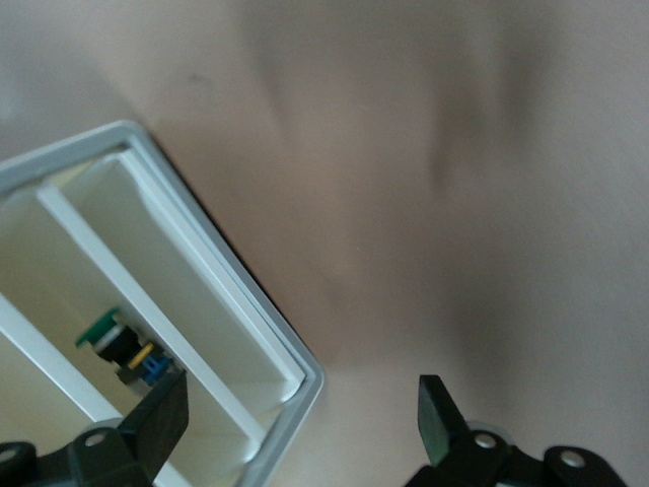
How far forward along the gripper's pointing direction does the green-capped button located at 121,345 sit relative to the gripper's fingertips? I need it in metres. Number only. 0.136
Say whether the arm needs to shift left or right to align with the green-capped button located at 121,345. left
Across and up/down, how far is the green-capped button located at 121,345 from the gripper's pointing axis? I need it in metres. left 0.150, then down 0.025
